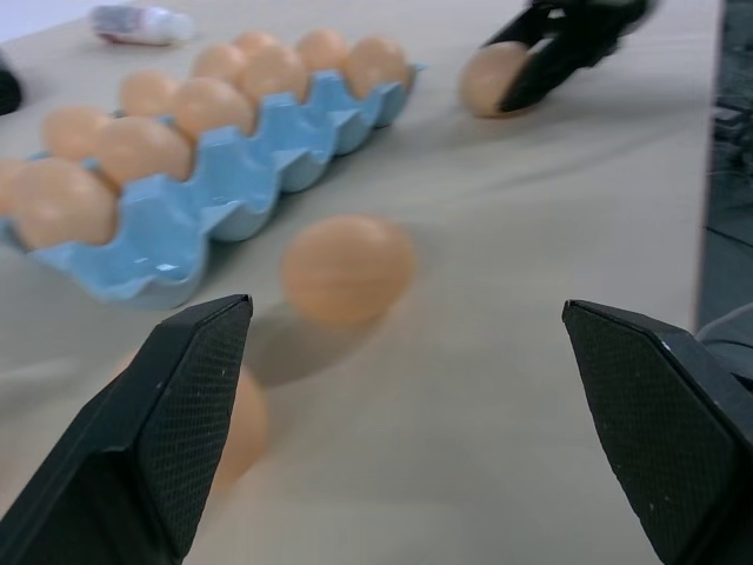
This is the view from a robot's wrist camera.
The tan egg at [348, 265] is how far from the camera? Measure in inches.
It's 6.2 inches away.
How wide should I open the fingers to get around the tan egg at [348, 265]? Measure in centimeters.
4.8 centimeters wide.
